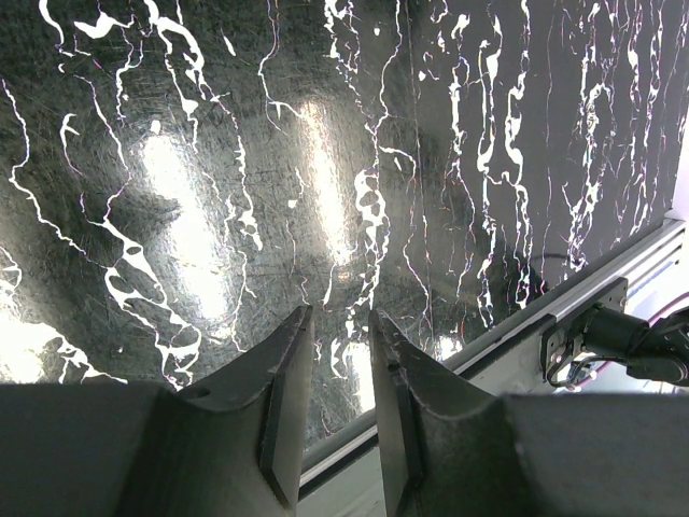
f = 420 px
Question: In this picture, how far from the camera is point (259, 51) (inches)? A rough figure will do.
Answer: 9 in

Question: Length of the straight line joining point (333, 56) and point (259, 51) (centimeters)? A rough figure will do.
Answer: 5 cm

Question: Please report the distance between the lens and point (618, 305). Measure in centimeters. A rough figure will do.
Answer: 60 cm

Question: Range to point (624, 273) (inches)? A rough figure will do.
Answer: 24 in

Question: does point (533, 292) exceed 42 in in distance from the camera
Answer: No

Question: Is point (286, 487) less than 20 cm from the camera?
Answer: Yes

